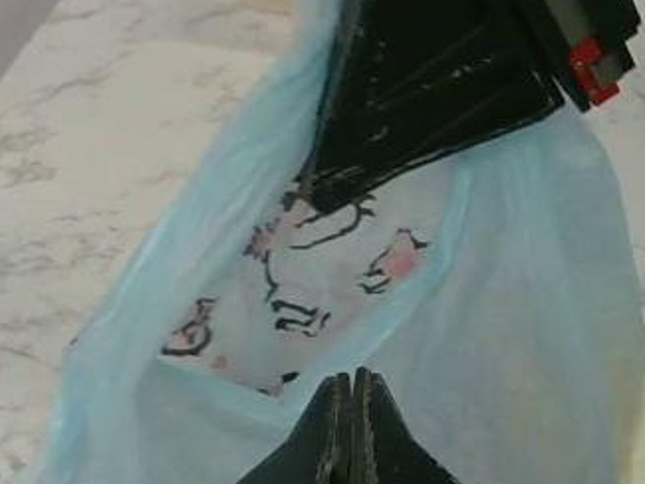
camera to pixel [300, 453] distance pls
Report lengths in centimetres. The depth is 10.2cm.
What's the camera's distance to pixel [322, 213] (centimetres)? That's 24.5cm.
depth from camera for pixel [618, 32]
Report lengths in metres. Its depth is about 0.186m.
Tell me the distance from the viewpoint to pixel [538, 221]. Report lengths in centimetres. It's roughly 25.0cm from the lens.
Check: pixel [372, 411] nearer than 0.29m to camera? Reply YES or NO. YES
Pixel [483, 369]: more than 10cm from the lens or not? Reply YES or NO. YES
